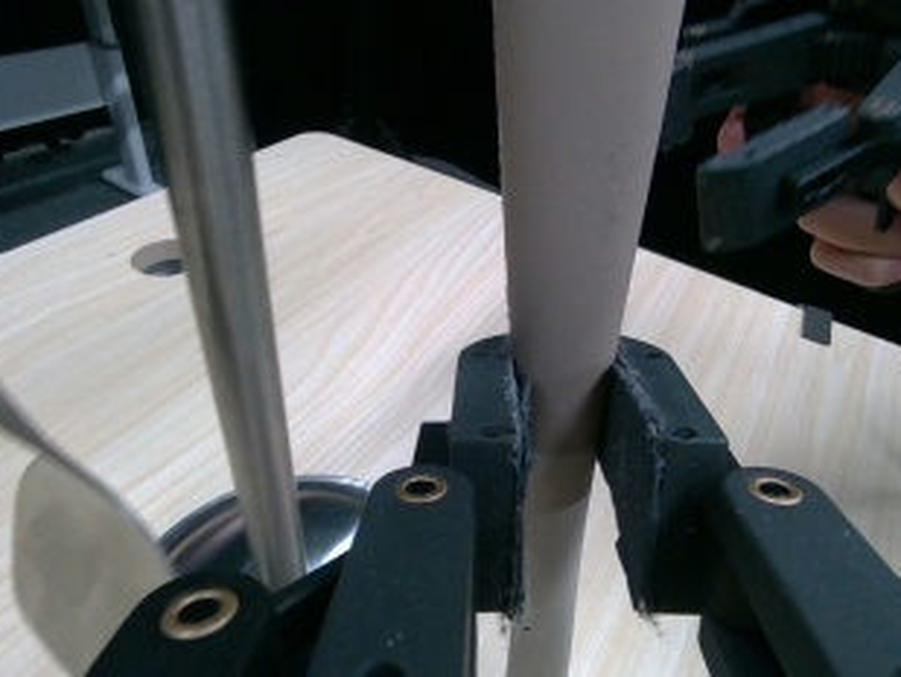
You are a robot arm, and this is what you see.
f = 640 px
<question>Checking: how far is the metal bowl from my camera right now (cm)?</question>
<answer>28.8 centimetres</answer>
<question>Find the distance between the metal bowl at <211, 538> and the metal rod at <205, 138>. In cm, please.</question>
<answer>21.9 centimetres</answer>
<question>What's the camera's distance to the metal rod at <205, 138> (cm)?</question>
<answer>12.7 centimetres</answer>
